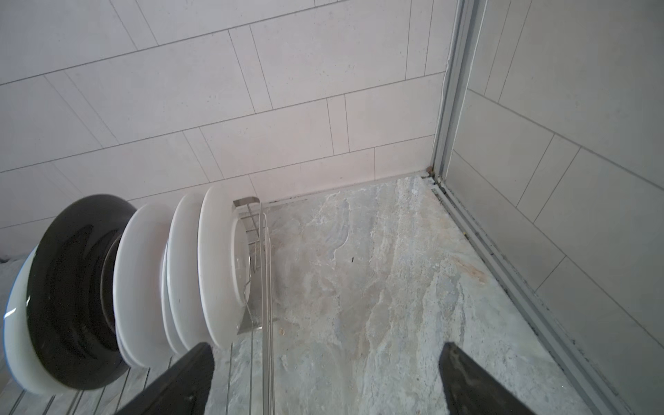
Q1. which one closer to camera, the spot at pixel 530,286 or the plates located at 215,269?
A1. the plates located at 215,269

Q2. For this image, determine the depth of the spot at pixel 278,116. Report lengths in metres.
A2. approx. 0.490 metres

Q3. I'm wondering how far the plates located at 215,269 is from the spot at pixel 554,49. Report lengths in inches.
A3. approx. 18.7 inches

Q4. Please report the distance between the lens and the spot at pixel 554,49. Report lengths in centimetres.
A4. approx. 29.2 centimetres

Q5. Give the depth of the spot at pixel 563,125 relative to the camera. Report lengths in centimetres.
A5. approx. 29.7 centimetres

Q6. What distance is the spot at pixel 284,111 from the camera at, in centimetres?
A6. approx. 48.5 centimetres

